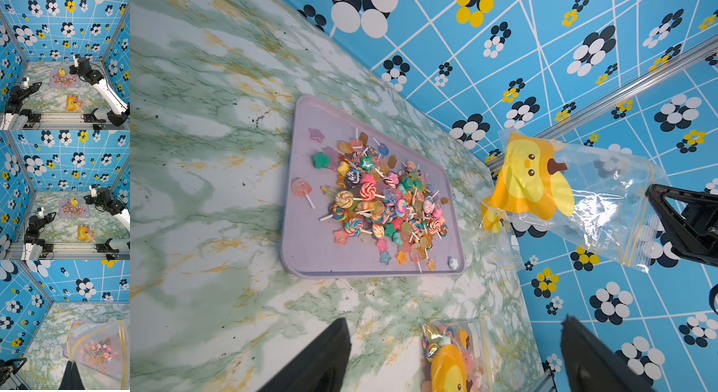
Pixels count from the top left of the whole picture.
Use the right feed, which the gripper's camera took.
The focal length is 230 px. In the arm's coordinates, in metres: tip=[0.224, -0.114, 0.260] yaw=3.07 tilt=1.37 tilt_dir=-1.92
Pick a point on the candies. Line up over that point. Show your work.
Candies: at (379, 203)
Spot straight below the gripper: (219, 387)
Gap right in the picture ≈ 0.070 m
Gap up in the picture ≈ 0.220 m
Picture right, in the arm's axes = (cos(yaw), sin(yaw)) = (cos(3.07), sin(3.07)) = (-0.997, 0.072)
Picture up, in the arm's axes = (-sin(yaw), cos(yaw)) = (-0.072, -0.997)
Move = gap right × picture right + gap up × picture up = 0.070 × (-0.997, 0.072) + 0.220 × (-0.072, -0.997) = (-0.086, -0.214) m
New position = tip + move = (0.224, -0.114) + (-0.086, -0.214) = (0.138, -0.328) m
Length of the move = √((-0.086)² + (-0.214)²) = 0.231 m
Lined up before moving (within 0.02 m)? 0.231 ≥ 0.02, so no
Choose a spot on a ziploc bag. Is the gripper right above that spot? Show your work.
Ziploc bag: at (587, 203)
Spot straight below the gripper: (219, 387)
Gap right in the picture ≈ 0.190 m
Gap up in the picture ≈ 0.165 m
Picture right, in the arm's axes = (cos(yaw), sin(yaw)) = (cos(3.07), sin(3.07)) = (-0.997, 0.072)
Picture up, in the arm's axes = (-sin(yaw), cos(yaw)) = (-0.072, -0.997)
Move = gap right × picture right + gap up × picture up = 0.190 × (-0.997, 0.072) + 0.165 × (-0.072, -0.997) = (-0.201, -0.151) m
New position = tip + move = (0.224, -0.114) + (-0.201, -0.151) = (0.023, -0.265) m
Length of the move = √((-0.201)² + (-0.151)²) = 0.251 m
Lined up (within 0.02 m)? 0.251 ≥ 0.02, so no
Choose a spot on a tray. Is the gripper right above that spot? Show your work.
Tray: at (307, 251)
Spot straight below the gripper: (219, 387)
Gap right in the picture ≈ 0.016 m
Gap up in the picture ≈ 0.130 m
Picture right, in the arm's axes = (cos(yaw), sin(yaw)) = (cos(3.07), sin(3.07)) = (-0.997, 0.072)
Picture up, in the arm's axes = (-sin(yaw), cos(yaw)) = (-0.072, -0.997)
Move = gap right × picture right + gap up × picture up = 0.016 × (-0.997, 0.072) + 0.130 × (-0.072, -0.997) = (-0.025, -0.128) m
New position = tip + move = (0.224, -0.114) + (-0.025, -0.128) = (0.199, -0.242) m
Length of the move = √((-0.025)² + (-0.128)²) = 0.130 m
Lined up (within 0.02 m)? 0.130 ≥ 0.02, so no
